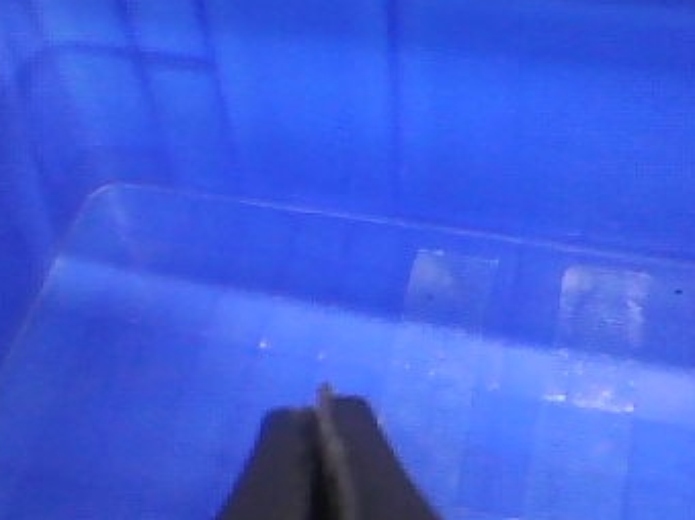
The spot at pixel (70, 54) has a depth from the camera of 334 millimeters.
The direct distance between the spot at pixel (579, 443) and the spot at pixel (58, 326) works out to 182 millimeters.
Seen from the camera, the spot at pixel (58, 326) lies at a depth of 356 millimeters.
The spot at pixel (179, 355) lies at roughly 348 millimeters from the camera.
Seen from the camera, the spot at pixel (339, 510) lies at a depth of 91 millimeters.
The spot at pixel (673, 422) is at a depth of 323 millimeters.
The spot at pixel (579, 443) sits 321 millimeters from the camera.
